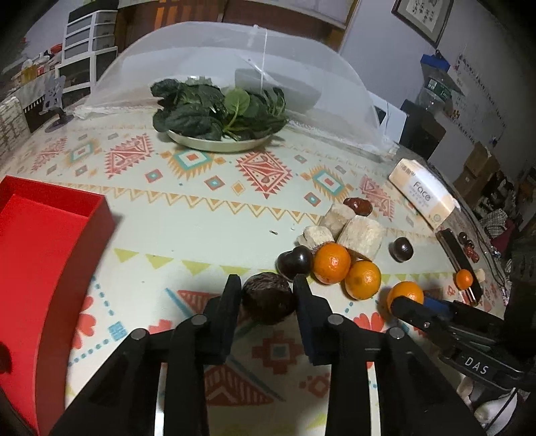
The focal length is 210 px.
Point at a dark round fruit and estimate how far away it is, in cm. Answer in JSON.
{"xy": [295, 262], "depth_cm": 14.6}
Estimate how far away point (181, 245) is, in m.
0.155
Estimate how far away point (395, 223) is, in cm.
25.8
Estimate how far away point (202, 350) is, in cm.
6.5
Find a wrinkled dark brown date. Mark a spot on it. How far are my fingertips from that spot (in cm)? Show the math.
Where the fingertips would meet: at (266, 279), depth ≈ 13.1 cm
Wrinkled dark brown date: at (269, 297), depth ≈ 10.2 cm
Forward = object depth − fingertip depth = 10.2 − 13.1 = -2.9 cm
Right of the fingertips ≈ 0.1 cm
Down from the fingertips ≈ 0.2 cm
Distance = √(forward² + right² + down²) = √((-2.9)² + 0.1² + 0.2²) = 2.9 cm
